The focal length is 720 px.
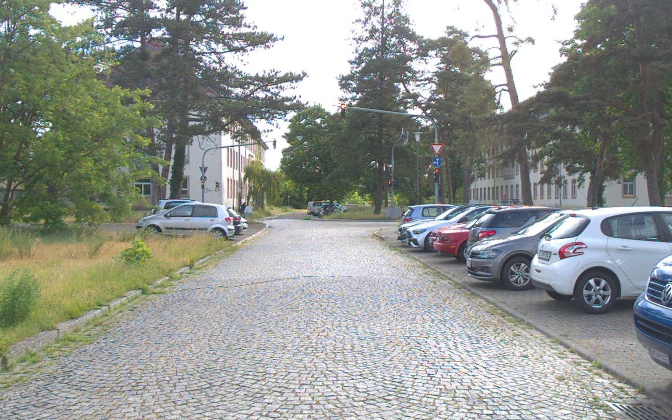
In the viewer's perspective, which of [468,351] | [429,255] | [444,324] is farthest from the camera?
[429,255]

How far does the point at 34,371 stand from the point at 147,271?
732 centimetres

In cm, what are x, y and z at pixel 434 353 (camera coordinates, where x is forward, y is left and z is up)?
(731, -101, -140)

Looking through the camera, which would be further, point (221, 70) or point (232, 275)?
point (221, 70)

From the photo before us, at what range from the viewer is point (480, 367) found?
6840mm

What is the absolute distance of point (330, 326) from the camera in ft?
28.9

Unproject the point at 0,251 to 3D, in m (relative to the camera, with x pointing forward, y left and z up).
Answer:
(17.94, 8.36, -0.99)

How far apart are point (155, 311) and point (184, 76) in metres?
37.0

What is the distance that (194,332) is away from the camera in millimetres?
8670

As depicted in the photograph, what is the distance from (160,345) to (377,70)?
6434 centimetres

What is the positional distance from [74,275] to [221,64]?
37655 mm

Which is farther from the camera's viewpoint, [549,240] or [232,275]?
[232,275]

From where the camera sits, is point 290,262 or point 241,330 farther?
point 290,262

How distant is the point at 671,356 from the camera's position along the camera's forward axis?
5.74 m

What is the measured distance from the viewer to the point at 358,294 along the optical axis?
1215cm

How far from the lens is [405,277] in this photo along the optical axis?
15255 mm

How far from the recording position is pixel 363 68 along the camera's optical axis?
69.1 m

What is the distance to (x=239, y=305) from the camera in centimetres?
1096

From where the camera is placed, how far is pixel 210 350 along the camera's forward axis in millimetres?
7537

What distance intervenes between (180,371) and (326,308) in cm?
409

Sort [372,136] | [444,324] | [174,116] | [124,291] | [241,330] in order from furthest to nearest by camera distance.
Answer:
[372,136]
[174,116]
[124,291]
[444,324]
[241,330]

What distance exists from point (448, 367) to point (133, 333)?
160 inches

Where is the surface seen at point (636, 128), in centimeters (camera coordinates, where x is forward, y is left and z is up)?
(2738, -1157, 298)
